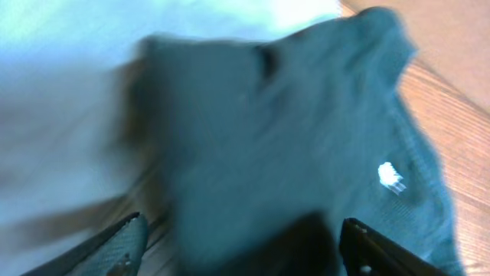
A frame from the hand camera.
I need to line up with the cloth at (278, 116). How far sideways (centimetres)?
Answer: Right: 1.6 cm
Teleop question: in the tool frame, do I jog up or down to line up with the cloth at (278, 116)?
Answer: Up
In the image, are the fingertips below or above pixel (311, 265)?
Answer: Above
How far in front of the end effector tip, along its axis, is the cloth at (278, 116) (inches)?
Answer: 1.4 in
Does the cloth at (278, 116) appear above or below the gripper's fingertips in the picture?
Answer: Above
